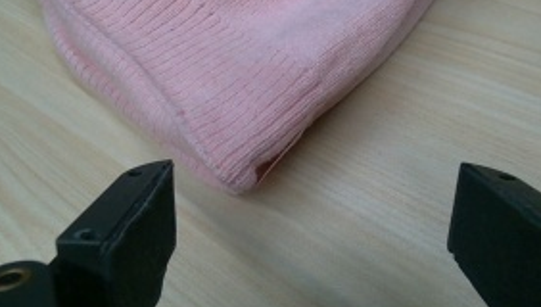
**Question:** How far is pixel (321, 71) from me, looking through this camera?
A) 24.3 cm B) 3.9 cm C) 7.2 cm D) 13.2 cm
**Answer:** D

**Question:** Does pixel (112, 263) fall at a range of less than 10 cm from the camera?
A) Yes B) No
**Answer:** A

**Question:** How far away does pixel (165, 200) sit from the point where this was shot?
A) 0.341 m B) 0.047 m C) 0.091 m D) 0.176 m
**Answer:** C

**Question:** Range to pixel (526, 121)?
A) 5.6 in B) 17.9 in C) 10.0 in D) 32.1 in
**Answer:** A

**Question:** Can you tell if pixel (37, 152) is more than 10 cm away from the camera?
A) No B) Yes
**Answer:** B

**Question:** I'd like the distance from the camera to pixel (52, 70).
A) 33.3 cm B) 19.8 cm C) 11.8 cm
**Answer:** B

